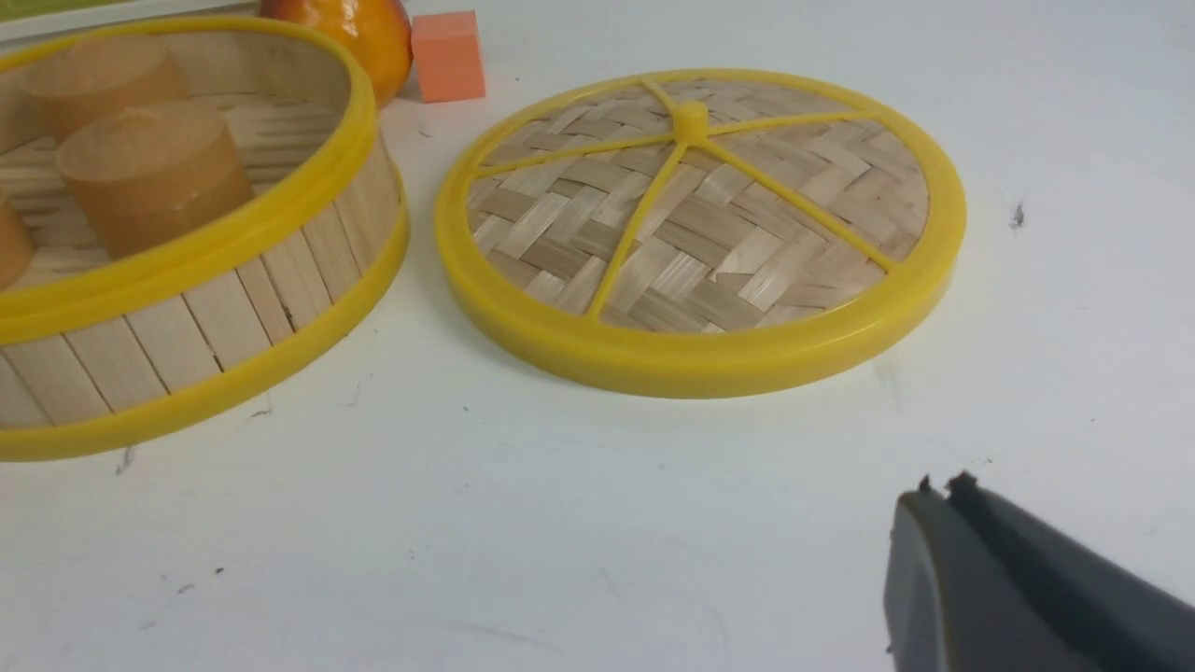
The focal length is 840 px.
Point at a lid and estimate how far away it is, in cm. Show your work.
Pixel: (698, 241)
Edge pixels: (438, 233), (961, 233)
Span in pixels = 961 − 438 = 523 px
Physical span ≈ 20.6 cm
Depth = focal length × physical span / span in pixels = 840 × 20.6 / 523 = 33.1 cm
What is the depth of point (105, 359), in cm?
27.8
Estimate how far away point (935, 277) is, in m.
0.306
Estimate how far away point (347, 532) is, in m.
0.268
